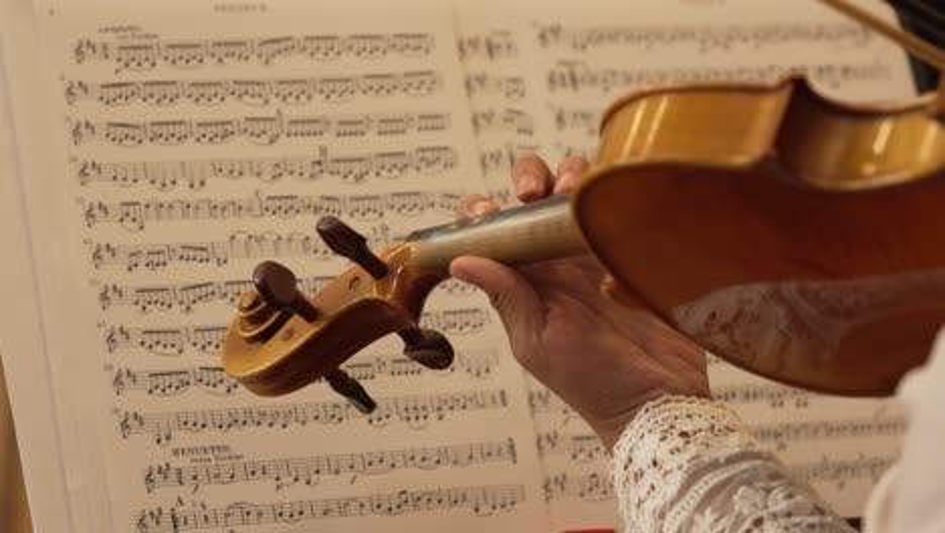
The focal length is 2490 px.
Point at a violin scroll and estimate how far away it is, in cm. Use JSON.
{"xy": [332, 320], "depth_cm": 117.1}
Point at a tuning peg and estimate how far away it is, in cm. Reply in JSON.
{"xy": [350, 245], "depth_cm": 115.3}
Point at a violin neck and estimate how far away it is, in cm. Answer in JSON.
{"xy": [503, 237], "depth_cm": 112.3}
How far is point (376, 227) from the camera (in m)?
1.38
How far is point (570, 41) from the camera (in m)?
1.47
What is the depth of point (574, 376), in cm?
117.5
